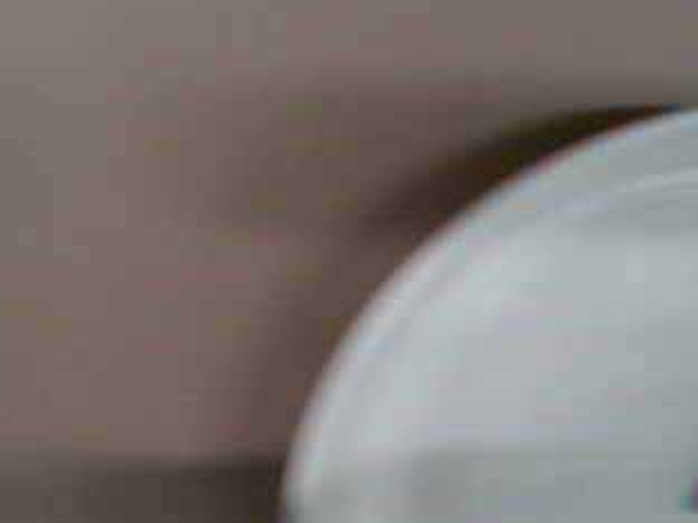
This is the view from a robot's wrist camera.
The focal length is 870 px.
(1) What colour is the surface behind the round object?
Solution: Greyish brown.
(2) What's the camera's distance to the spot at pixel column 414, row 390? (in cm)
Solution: 19.2
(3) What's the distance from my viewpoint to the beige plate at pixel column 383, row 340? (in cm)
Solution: 17.8
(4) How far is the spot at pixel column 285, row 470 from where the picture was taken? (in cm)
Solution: 20.9
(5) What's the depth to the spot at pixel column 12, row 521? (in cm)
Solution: 21.1
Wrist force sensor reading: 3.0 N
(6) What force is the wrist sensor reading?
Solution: 3.0 N
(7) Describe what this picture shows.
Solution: A blurry close-up shows part of a pale, round, plate-like object with a raised rim against a plain brownish surface.
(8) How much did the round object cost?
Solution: Can't tell from the photo.
